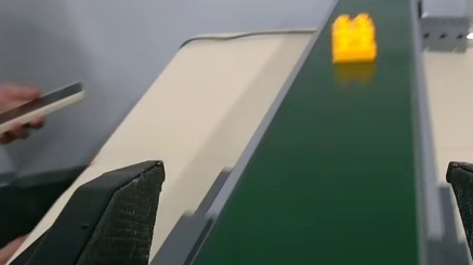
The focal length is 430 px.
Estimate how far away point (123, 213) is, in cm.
7.9
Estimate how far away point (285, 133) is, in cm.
23.5
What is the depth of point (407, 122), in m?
0.238
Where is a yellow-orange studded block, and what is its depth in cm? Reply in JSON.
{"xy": [355, 45], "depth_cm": 33.0}
